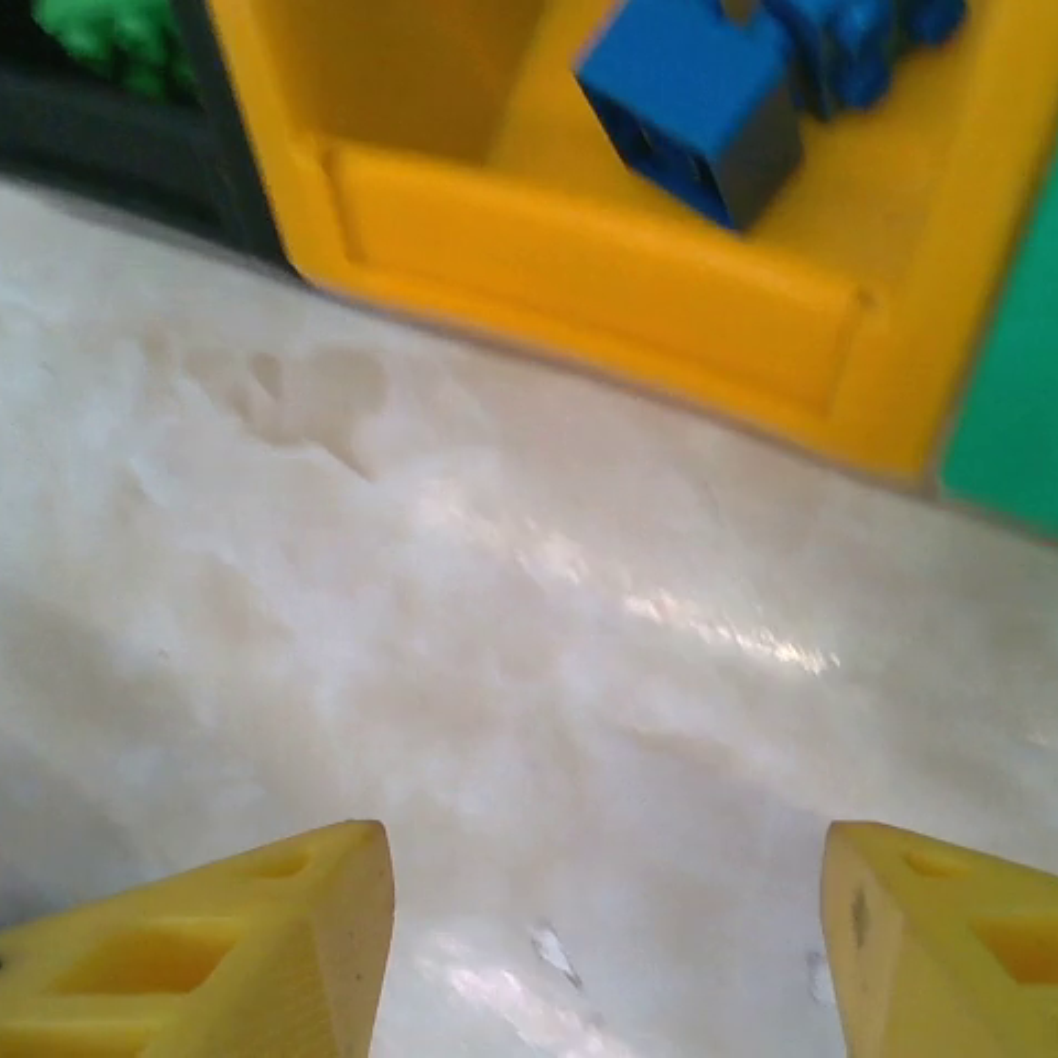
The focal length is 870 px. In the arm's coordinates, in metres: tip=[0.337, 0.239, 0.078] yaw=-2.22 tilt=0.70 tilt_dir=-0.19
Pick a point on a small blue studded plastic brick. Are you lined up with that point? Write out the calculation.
Small blue studded plastic brick: pixel (686, 89)
Where the gripper would land if it went straight down: (737, 791)
Offset right in the image ≈ 0.002 m
Offset up in the image ≈ 0.113 m
Image right, in the arm's axes = (cos(yaw), sin(yaw)) = (cos(-2.22), sin(-2.22)) = (-0.605, -0.797)
Image up, in the arm's axes = (-sin(yaw), cos(yaw)) = (0.797, -0.605)
Move = offset right · image right + offset up · image up = 0.002 · (-0.605, -0.797) + 0.113 · (0.797, -0.605) = (0.089, -0.070) m
Target = tip + move = (0.337, 0.239) + (0.089, -0.070) = (0.426, 0.169) m
Distance to move = √(0.089² + (-0.070)²) = 0.113 m
Lined up (within 0.02 m)? 0.113 ≥ 0.02, so no
